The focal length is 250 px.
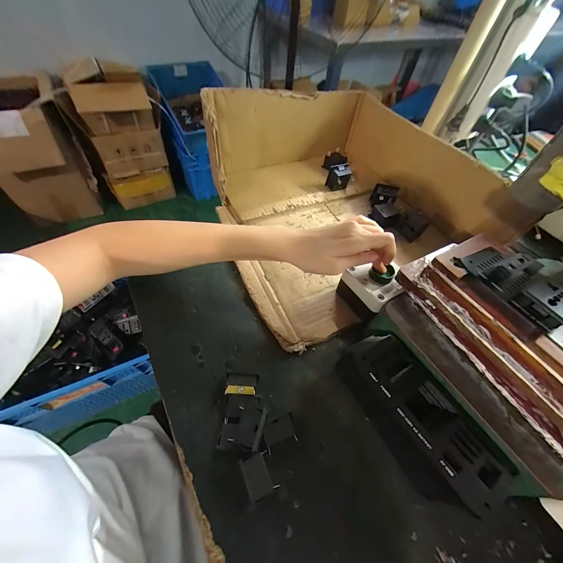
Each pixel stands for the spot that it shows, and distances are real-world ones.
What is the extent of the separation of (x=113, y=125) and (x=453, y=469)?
56.55 inches

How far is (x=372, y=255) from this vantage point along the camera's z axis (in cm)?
28.7

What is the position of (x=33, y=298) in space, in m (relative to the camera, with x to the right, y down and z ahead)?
(-0.208, 0.014, 0.211)

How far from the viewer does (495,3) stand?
0.345 metres

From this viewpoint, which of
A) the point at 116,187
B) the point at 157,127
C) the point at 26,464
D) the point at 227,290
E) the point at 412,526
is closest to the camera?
the point at 26,464

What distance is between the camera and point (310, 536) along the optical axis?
21.3cm

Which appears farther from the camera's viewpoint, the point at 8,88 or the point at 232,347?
the point at 8,88

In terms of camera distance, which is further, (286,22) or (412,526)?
(286,22)

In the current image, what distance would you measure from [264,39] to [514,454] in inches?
60.25

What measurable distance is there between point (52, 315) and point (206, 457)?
0.190m

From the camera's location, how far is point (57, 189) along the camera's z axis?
1079 millimetres

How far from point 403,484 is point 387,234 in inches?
9.68

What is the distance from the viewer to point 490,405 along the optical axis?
0.225 m

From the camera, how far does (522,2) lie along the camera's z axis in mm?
351

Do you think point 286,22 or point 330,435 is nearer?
point 330,435

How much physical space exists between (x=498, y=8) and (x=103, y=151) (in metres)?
1.307

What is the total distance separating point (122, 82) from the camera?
91.5 centimetres

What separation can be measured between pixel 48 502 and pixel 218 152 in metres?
0.415

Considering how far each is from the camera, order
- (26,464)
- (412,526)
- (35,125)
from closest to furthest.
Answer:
(26,464) → (412,526) → (35,125)

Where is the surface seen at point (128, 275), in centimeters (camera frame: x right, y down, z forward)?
(-18.2, -0.7, 29.8)

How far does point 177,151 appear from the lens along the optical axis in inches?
47.26

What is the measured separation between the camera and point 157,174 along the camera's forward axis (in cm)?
130.2

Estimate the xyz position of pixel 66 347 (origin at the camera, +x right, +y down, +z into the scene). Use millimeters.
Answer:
(-658, 204, 770)
